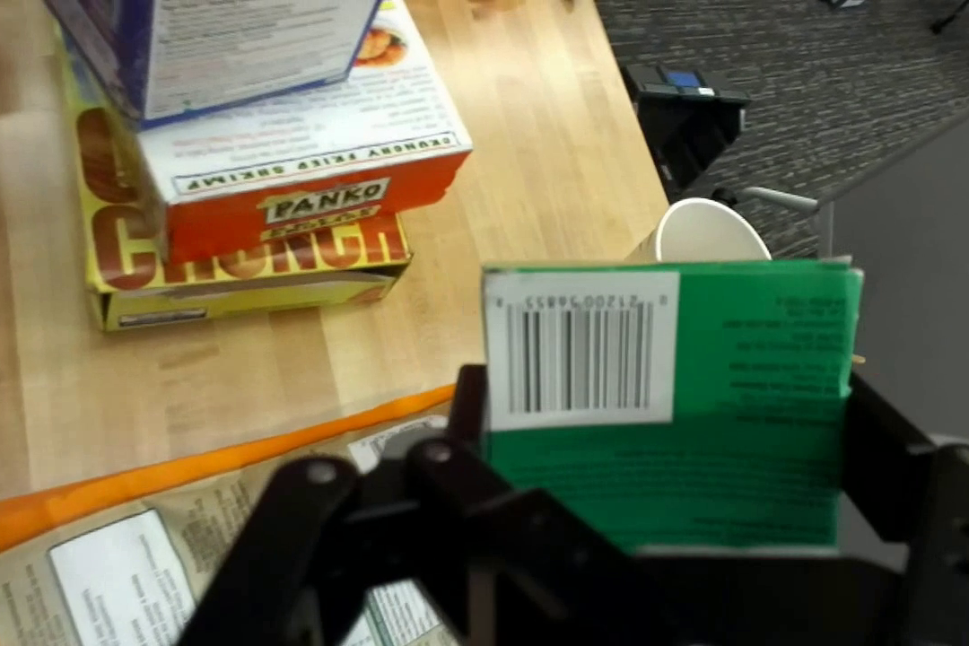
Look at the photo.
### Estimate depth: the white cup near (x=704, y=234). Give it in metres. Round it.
0.40

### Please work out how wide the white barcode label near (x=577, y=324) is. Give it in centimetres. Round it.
4

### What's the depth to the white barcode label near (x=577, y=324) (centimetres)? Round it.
15

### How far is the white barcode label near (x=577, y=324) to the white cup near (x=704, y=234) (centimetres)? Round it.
27

